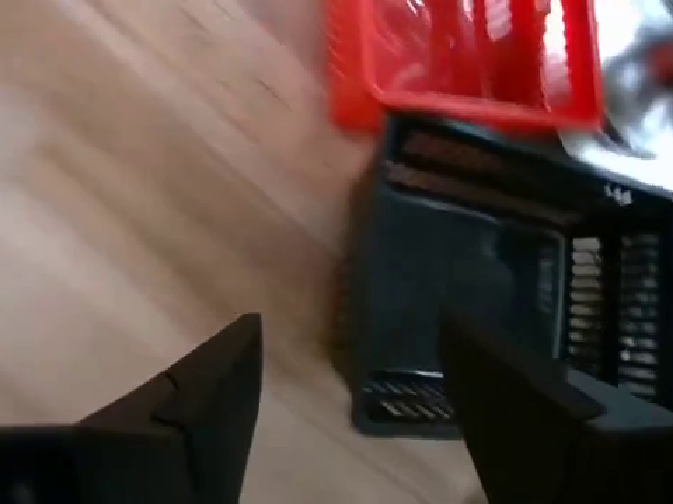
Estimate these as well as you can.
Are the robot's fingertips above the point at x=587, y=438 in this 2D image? yes
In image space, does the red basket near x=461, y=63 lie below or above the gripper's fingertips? above
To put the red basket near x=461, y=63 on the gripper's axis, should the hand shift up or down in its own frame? up
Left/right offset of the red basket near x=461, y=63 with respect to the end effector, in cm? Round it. 7 right
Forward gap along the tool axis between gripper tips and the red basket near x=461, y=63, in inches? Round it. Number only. 6
